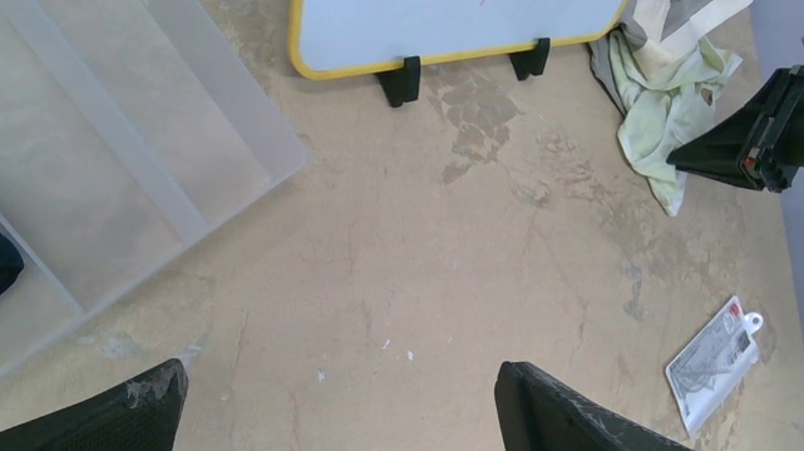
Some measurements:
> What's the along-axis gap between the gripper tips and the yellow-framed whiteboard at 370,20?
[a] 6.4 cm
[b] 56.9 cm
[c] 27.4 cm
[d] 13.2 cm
c
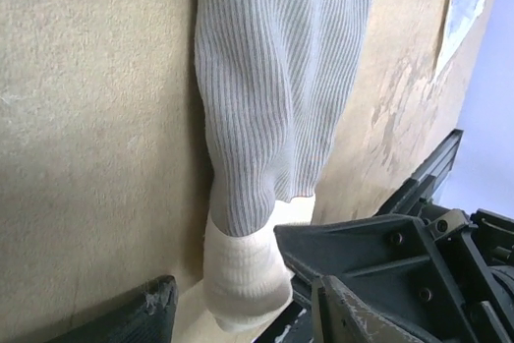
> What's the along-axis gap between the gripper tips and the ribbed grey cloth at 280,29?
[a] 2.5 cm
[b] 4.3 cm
b
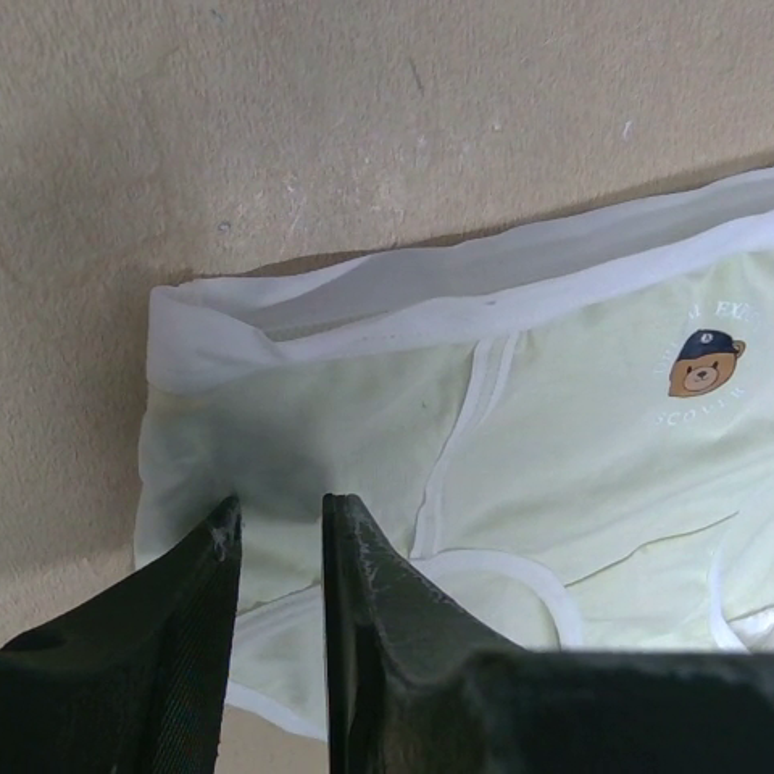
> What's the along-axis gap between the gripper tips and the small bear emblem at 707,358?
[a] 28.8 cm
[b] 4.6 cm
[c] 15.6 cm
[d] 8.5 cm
b
